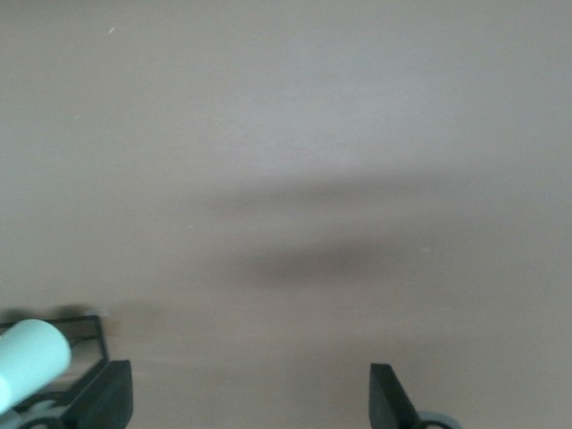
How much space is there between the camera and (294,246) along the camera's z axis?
49.6 centimetres

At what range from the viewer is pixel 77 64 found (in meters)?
0.481

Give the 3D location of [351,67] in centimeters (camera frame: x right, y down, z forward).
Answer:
(7.3, -16.5, 45.8)

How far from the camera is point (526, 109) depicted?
451 millimetres

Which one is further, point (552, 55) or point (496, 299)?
point (496, 299)

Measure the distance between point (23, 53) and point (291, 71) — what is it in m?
0.325

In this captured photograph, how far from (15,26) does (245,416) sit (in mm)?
570

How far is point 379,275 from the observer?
1.619ft

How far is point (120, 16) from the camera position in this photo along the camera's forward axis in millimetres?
468

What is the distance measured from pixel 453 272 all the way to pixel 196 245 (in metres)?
0.316

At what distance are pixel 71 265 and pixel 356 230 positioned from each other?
0.371m

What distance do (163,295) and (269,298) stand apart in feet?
0.457

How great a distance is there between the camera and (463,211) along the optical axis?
1.554 feet

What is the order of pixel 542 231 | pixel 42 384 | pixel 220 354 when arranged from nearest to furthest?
pixel 42 384
pixel 542 231
pixel 220 354

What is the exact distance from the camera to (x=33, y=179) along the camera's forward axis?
1.664 feet

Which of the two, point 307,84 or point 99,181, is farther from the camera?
point 99,181

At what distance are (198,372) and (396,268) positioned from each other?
0.293 meters

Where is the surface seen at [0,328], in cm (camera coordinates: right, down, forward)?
(-39.2, 15.6, 54.0)

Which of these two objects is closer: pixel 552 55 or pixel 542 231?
pixel 552 55

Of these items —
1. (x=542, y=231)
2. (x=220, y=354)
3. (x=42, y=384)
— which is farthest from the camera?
(x=220, y=354)

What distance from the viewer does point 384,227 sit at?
484 mm

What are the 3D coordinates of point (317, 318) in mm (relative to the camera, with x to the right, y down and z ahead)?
(40, 132, 508)

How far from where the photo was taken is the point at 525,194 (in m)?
0.465
